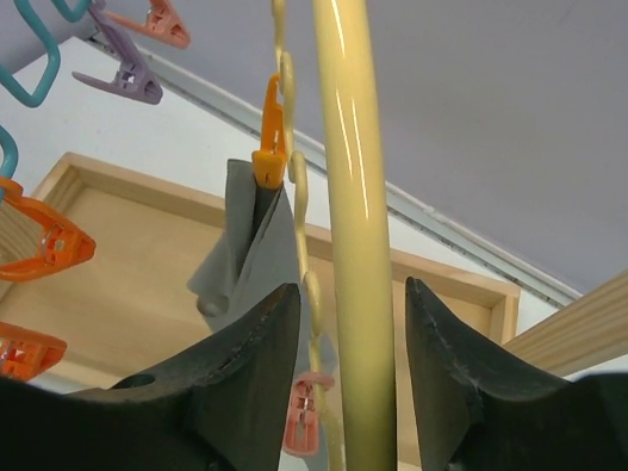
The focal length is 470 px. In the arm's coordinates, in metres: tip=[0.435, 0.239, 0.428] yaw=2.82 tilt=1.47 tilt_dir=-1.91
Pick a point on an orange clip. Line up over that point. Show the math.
Orange clip: pixel (64, 247)
Going straight down, the gripper lands at: (300, 468)
Gap right in the image ≈ -0.121 m
Gap up in the image ≈ 0.043 m
Image right, in the arm's axes = (cos(yaw), sin(yaw)) = (cos(2.82), sin(2.82)) = (-0.949, 0.316)
Image up, in the arm's axes = (-sin(yaw), cos(yaw)) = (-0.316, -0.949)
Move = gap right × image right + gap up × image up = -0.121 × (-0.949, 0.316) + 0.043 × (-0.316, -0.949) = (0.101, -0.079) m
Target = tip + move = (0.435, 0.239) + (0.101, -0.079) = (0.536, 0.160) m
Length of the move = √(0.101² + (-0.079)²) = 0.128 m
Lined up already (within 0.02 m)? 0.128 ≥ 0.02, so no
